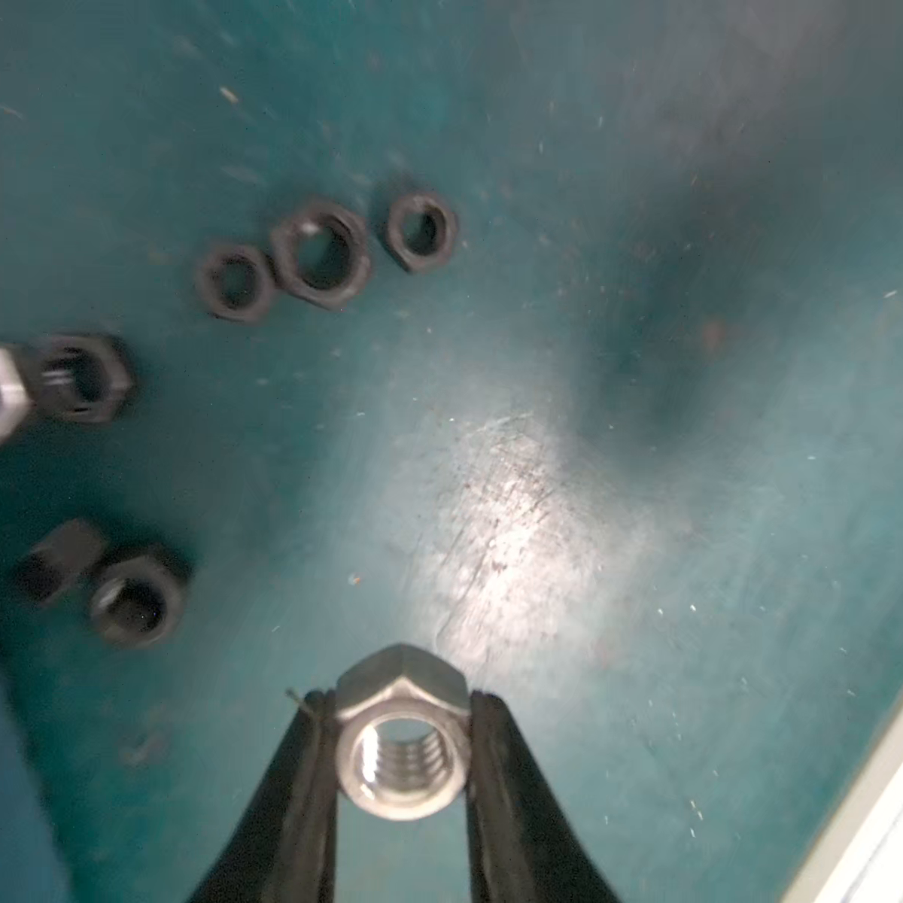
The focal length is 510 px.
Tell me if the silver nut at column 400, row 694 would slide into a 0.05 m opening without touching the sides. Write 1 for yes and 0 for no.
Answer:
1
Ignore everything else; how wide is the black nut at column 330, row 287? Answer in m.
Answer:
0.025 m.
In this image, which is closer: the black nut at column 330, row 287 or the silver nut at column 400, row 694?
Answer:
The silver nut.
